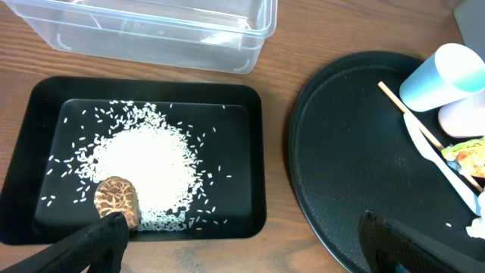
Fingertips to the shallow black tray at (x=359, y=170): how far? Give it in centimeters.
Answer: 29.7 centimeters.
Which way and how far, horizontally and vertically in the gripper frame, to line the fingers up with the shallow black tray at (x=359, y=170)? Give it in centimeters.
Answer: Right 16.1 centimeters, down 12.1 centimeters.
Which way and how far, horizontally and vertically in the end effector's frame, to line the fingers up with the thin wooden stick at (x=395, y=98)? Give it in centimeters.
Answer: Right 23.8 centimeters, down 4.4 centimeters.
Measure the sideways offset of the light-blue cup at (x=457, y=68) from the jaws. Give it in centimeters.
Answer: Right 30.4 centimeters.
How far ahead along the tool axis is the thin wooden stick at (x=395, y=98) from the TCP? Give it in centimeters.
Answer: 30.3 centimeters.
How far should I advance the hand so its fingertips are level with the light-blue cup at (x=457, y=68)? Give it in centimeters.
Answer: 28.5 centimeters.
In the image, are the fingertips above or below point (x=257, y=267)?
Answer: Above.
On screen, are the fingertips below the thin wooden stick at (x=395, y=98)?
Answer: Yes.
